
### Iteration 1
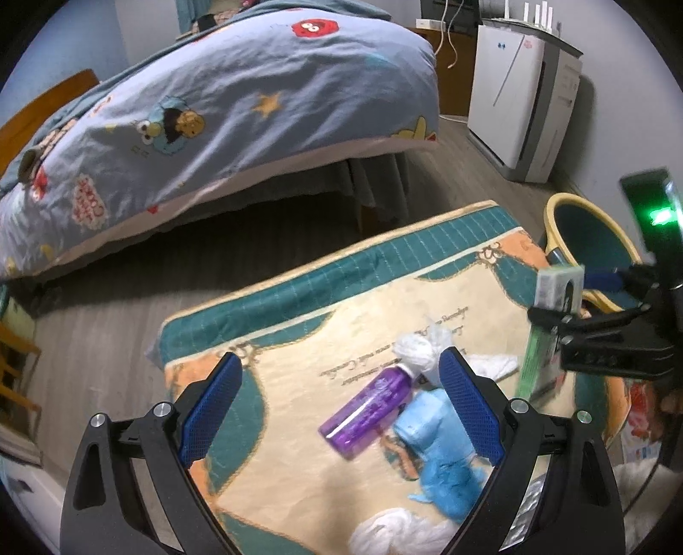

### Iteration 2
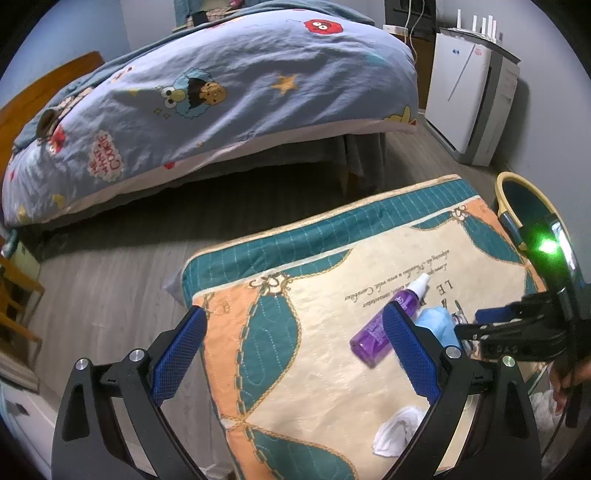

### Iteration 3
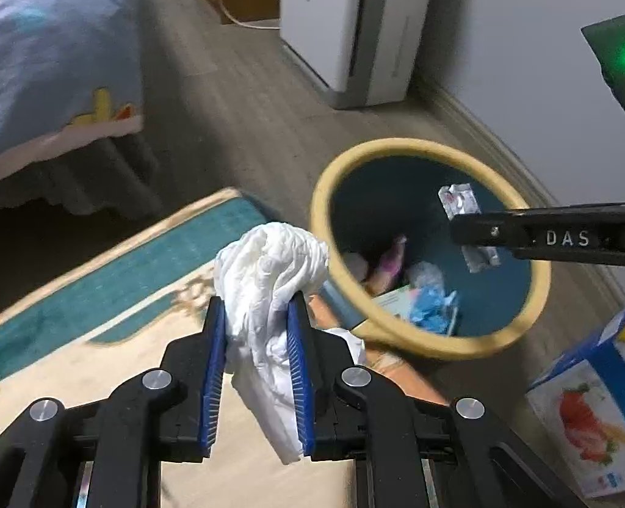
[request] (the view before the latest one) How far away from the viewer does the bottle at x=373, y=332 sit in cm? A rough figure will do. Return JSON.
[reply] {"answer_cm": 20}
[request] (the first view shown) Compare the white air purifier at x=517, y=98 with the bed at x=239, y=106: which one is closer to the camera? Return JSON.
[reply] {"answer": "bed"}
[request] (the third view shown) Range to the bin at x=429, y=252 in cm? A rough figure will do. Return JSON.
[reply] {"answer_cm": 53}
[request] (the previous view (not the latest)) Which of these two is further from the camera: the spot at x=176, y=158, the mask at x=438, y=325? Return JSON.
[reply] {"answer": "spot at x=176, y=158"}
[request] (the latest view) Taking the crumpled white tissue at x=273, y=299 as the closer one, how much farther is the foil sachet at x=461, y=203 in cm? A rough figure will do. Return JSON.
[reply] {"answer_cm": 11}
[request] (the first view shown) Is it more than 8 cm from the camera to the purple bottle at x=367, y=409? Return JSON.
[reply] {"answer": true}
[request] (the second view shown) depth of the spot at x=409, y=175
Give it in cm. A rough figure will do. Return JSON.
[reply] {"answer_cm": 73}
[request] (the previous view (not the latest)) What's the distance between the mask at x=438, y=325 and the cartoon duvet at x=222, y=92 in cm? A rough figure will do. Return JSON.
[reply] {"answer_cm": 53}
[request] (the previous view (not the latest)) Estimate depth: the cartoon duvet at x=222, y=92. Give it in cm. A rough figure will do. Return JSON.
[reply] {"answer_cm": 38}
